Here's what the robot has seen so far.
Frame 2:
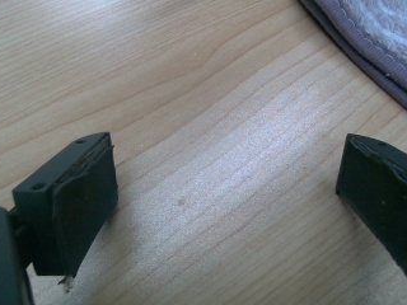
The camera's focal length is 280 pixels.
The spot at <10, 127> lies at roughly 115mm from the camera.
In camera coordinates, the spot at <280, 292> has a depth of 89mm.
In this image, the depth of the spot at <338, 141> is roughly 112mm.
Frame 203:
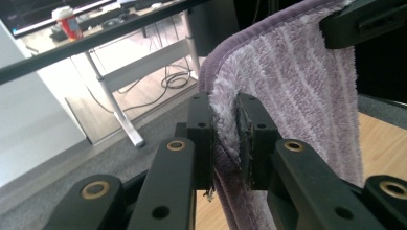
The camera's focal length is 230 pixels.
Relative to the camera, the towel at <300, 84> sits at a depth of 141mm.
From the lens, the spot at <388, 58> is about 1165mm away.
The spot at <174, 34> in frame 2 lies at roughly 137mm from the camera.
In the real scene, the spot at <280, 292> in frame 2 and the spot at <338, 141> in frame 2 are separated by 63mm, point to point.
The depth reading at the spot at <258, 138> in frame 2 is 113mm.
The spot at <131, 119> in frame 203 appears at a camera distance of 1765mm.
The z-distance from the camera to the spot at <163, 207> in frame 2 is 101mm.
